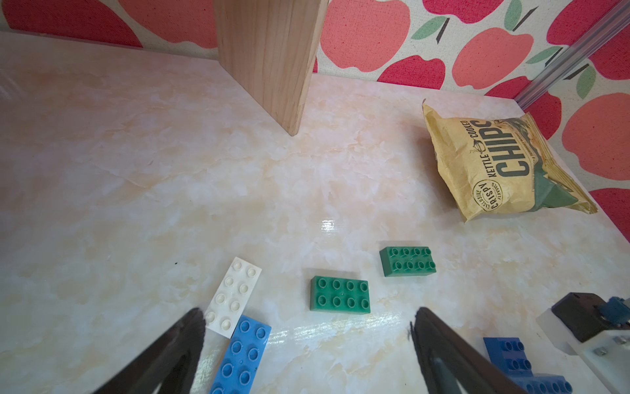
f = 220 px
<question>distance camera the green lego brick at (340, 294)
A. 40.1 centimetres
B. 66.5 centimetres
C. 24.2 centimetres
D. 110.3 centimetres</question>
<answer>C</answer>
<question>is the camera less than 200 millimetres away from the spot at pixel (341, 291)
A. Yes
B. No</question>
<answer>B</answer>
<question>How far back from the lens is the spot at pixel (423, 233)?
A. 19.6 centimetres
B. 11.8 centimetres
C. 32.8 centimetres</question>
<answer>C</answer>
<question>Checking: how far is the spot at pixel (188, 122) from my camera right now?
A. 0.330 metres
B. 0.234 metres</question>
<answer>A</answer>
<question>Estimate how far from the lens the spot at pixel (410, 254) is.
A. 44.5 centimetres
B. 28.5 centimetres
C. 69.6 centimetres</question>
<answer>B</answer>
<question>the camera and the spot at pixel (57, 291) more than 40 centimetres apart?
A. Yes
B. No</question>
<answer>B</answer>
